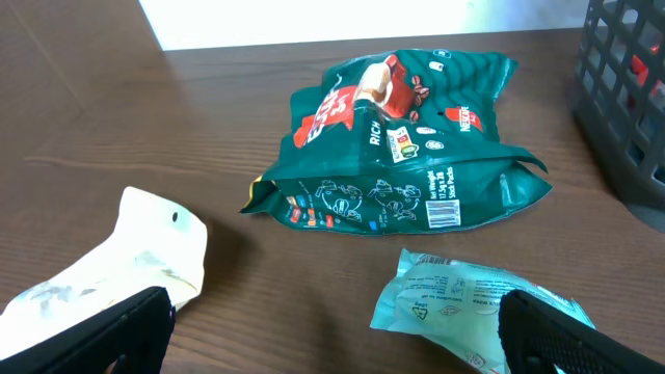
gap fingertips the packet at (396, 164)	5.9 inches
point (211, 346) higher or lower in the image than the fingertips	lower
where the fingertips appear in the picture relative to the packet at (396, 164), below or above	below
